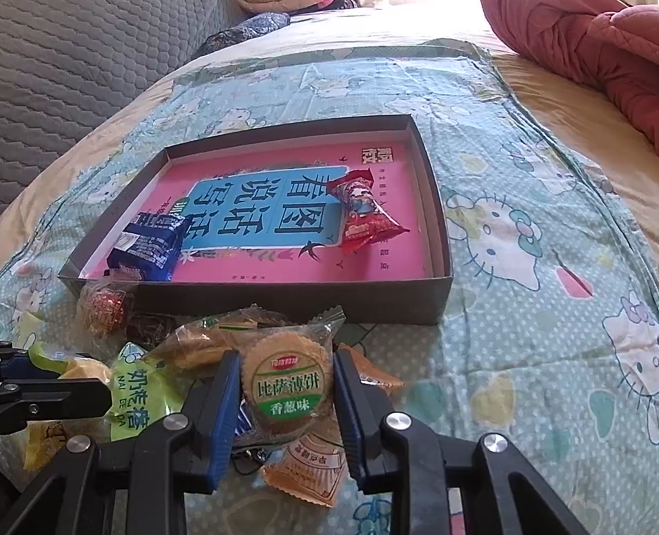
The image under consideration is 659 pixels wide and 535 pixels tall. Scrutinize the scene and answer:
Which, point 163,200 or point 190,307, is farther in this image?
point 163,200

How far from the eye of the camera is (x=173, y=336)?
15.2cm

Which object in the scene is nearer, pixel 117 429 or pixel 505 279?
pixel 117 429

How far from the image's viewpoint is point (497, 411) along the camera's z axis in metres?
0.14

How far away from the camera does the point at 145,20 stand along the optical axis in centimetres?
75.6

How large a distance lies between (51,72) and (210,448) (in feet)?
3.04

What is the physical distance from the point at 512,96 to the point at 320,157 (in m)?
0.35

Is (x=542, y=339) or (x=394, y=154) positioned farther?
(x=394, y=154)

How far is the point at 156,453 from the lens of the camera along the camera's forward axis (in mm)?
60

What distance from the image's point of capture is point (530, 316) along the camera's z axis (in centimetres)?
17.5

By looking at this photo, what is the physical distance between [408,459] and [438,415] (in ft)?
0.30

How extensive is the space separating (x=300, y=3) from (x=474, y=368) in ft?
6.33

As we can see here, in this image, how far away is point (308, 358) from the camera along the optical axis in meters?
0.11

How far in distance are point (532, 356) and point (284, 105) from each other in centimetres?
45.8

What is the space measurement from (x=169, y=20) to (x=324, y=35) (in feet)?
2.02

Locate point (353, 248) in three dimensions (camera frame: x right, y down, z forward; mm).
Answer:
(13, -10, 183)

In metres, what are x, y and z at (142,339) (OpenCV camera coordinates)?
(-0.117, 0.045, 0.179)

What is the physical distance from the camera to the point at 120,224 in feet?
0.95

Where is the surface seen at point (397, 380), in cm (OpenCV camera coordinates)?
(3.6, 5.8, 16.0)

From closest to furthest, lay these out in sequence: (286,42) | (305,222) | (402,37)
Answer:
(305,222)
(402,37)
(286,42)

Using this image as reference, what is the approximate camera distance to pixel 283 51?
72.6cm

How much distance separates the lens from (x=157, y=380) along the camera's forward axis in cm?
14.4

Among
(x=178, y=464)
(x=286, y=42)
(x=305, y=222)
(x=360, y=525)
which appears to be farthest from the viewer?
(x=286, y=42)
